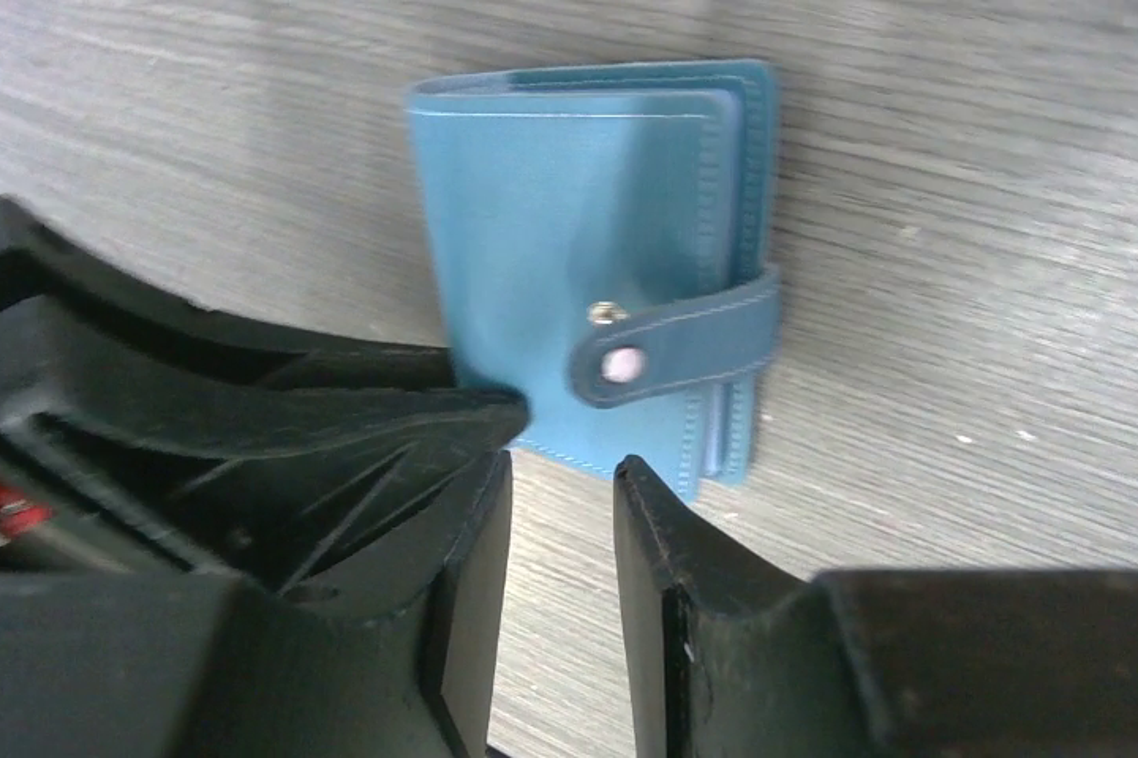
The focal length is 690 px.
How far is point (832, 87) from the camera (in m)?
0.135
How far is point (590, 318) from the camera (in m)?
0.158
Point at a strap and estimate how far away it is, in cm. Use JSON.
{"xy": [704, 340], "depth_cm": 13.8}
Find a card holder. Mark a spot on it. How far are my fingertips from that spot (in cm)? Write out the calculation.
Where the fingertips would meet: pixel (558, 470), depth ≈ 14.9 cm
Card holder: pixel (596, 166), depth ≈ 14.0 cm
Ahead = object depth − fingertip depth = 14.0 − 14.9 = -0.9 cm
Right of the fingertips ≈ 0.8 cm
Down from the fingertips ≈ -6.3 cm
Total distance = √(ahead² + right² + down²) = √((-0.9)² + 0.8² + (-6.3)²) = 6.4 cm
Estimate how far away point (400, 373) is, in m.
0.178
